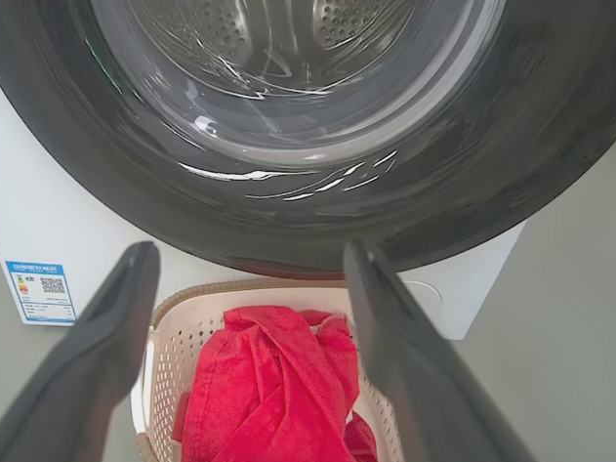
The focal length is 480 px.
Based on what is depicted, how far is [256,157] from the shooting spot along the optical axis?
46.7 centimetres

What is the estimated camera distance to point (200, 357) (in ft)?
1.632

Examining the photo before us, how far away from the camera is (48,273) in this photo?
53.3cm

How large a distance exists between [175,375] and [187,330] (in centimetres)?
5.1

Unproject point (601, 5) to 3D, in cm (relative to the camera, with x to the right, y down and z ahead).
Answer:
(21.7, -16.7, 36.0)

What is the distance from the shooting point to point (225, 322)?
0.535 metres

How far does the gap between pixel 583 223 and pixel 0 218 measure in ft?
3.612

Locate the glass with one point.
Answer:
(212, 79)

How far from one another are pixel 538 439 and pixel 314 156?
46.4 cm

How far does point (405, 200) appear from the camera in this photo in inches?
18.34

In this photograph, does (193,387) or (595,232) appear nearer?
(193,387)

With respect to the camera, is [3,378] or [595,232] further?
[595,232]

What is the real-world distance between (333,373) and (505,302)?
1.506 feet

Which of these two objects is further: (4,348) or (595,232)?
(595,232)

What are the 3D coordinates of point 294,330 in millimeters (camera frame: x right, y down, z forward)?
(-15, 104, 503)

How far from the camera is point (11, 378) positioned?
1.760 ft

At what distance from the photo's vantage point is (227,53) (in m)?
0.431

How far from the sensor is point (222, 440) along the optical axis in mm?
473
